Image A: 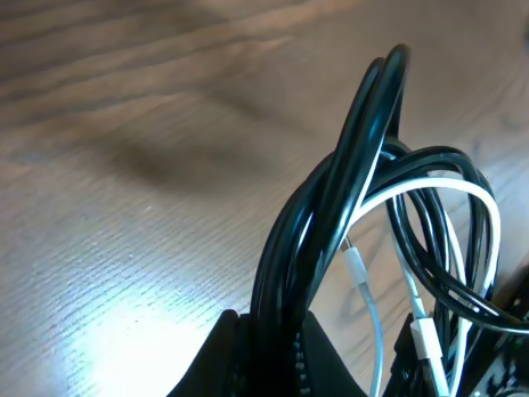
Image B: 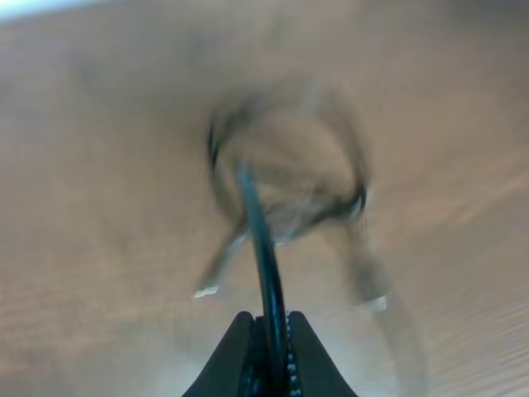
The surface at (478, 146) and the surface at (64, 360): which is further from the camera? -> the surface at (478, 146)
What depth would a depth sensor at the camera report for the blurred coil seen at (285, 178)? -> ~0.361 m
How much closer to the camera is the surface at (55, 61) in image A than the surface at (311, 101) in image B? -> 0.173 m
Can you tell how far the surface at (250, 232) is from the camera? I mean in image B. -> ~0.344 m
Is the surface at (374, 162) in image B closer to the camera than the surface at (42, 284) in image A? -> no
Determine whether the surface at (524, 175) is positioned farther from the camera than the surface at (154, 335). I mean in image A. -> yes
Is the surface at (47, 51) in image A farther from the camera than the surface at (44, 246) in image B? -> no
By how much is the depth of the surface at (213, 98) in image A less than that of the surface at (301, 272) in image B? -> 0.082 m
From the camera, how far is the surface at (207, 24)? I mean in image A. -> ~0.254 m
